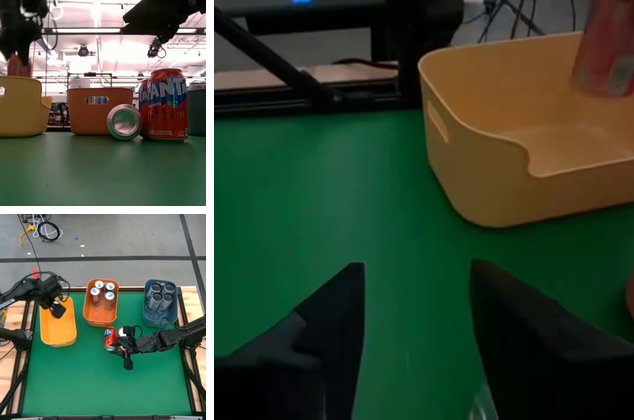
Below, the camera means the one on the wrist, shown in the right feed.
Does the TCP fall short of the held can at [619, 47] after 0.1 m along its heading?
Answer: yes
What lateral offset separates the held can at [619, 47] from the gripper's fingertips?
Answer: 210 mm right
